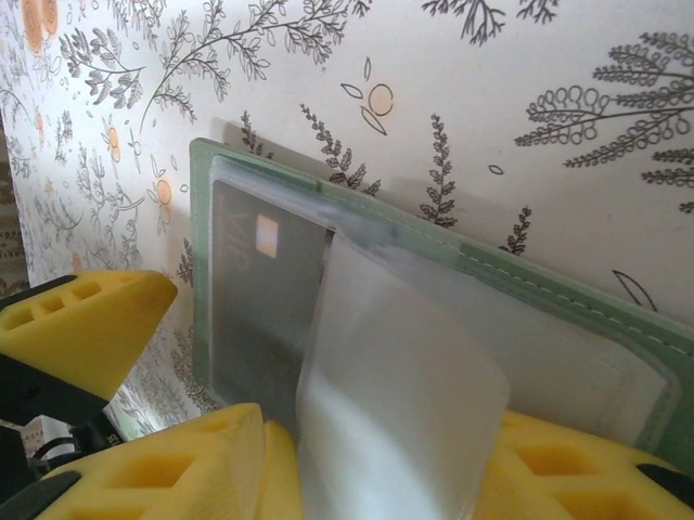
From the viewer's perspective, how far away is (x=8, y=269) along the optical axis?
19.23 inches

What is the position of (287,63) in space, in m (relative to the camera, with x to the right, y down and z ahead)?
(-0.018, -0.056, 0.120)

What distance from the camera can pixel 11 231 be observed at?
1.573 ft

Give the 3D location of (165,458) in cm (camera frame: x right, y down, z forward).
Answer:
(-3.1, 3.4, 7.1)

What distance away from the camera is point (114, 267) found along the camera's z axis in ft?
0.82

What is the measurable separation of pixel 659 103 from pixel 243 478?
0.10 metres

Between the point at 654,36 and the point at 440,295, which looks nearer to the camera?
the point at 654,36

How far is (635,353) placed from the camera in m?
0.07

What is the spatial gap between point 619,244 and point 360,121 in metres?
0.06

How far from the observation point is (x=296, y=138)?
0.405 ft

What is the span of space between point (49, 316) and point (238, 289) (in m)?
0.08

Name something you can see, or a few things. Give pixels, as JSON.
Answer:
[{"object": "clear sleeve leaf", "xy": [401, 358]}]

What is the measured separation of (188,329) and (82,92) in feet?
0.49

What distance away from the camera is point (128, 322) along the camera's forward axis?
0.17 metres

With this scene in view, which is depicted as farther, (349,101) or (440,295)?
(349,101)

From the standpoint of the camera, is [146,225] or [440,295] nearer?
[440,295]

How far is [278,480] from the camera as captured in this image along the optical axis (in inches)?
4.23

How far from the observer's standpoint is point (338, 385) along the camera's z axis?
0.10m
